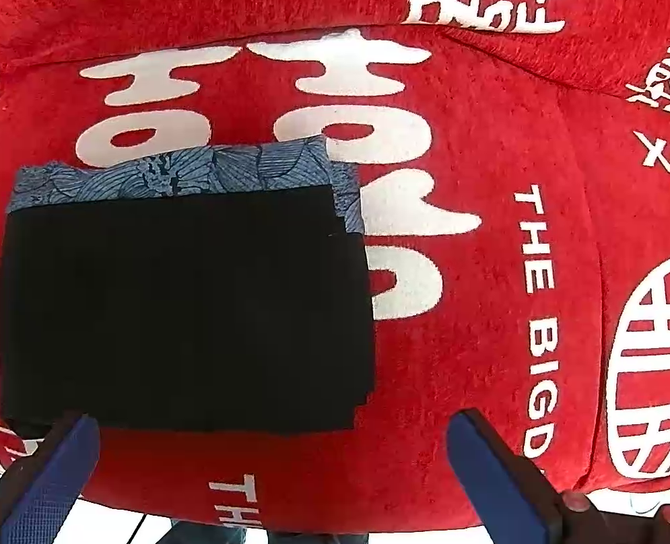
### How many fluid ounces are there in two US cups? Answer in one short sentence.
Two US cups hold 16 fluid ounces.

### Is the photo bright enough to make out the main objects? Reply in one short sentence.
Yes, the scene is brightly lit and the main objects are easy to see.

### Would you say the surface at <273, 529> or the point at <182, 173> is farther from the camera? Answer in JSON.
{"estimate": "surface at <273, 529>"}

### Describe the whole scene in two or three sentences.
A folded black cloth item with a blue patterned band along its top lies on a red fabric surface printed with white letters and designs. Two blue-padded gripper fingers reach in from the lower left and lower right corners.

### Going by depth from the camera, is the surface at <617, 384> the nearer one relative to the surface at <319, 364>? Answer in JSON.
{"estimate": false}

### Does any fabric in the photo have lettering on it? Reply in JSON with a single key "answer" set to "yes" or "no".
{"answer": "yes"}

